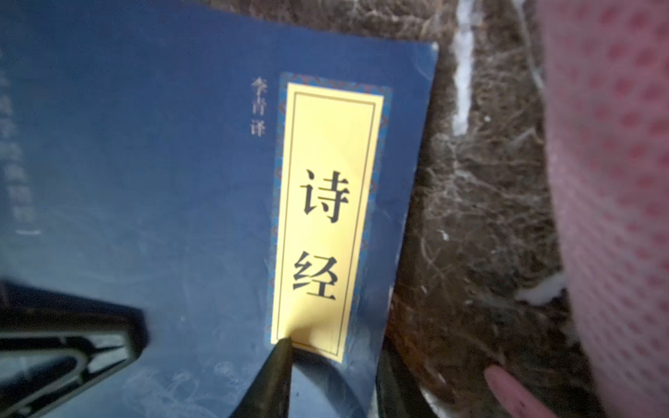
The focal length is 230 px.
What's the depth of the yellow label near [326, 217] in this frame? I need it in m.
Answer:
0.083 meters.
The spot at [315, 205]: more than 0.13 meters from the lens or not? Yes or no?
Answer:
No.
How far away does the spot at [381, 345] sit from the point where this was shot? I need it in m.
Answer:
0.085 meters.
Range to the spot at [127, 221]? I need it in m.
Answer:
0.088 meters.
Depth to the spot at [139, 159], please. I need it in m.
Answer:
0.083 meters.
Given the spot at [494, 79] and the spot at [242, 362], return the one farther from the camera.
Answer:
The spot at [242, 362].
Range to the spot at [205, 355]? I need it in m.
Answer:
0.106 meters.
